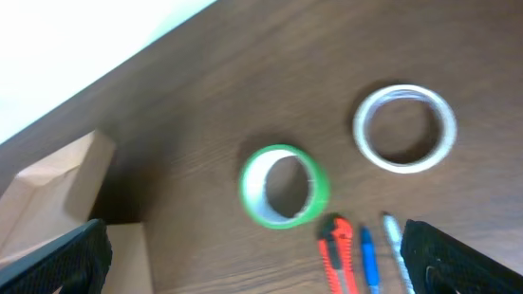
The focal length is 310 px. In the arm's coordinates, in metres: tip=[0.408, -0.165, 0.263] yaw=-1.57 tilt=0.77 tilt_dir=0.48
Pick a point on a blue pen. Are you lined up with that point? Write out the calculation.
Blue pen: at (368, 254)
Going straight down, the gripper lands at: (361, 208)
Error right in the image ≈ 0.006 m
Error up in the image ≈ -0.046 m
Image right, in the arm's axes = (cos(yaw), sin(yaw)) = (cos(-1.57), sin(-1.57)) = (0.001, -1.000)
Image up, in the arm's axes = (-sin(yaw), cos(yaw)) = (1.000, 0.001)
Move = error right · image right + error up · image up = 0.006 · (0.001, -1.000) + (-0.046) · (1.000, 0.001) = (-0.046, -0.006) m
Goal = tip + move = (0.408, -0.165) + (-0.046, -0.006) = (0.362, -0.171) m
Length of the move = √((-0.046)² + (-0.006)²) = 0.046 m
Lined up (within 0.02 m)? 0.046 ≥ 0.02, so no
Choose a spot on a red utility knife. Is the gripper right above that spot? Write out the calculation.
Red utility knife: at (334, 243)
Going straight down, the gripper lands at: (361, 208)
Error right in the image ≈ -0.029 m
Error up in the image ≈ -0.038 m
Image right, in the arm's axes = (cos(yaw), sin(yaw)) = (cos(-1.57), sin(-1.57)) = (0.001, -1.000)
Image up, in the arm's axes = (-sin(yaw), cos(yaw)) = (1.000, 0.001)
Move = error right · image right + error up · image up = -0.029 · (0.001, -1.000) + (-0.038) · (1.000, 0.001) = (-0.038, 0.029) m
Goal = tip + move = (0.408, -0.165) + (-0.038, 0.029) = (0.370, -0.136) m
Length of the move = √((-0.038)² + 0.029²) = 0.048 m
Lined up (within 0.02 m)? 0.048 ≥ 0.02, so no
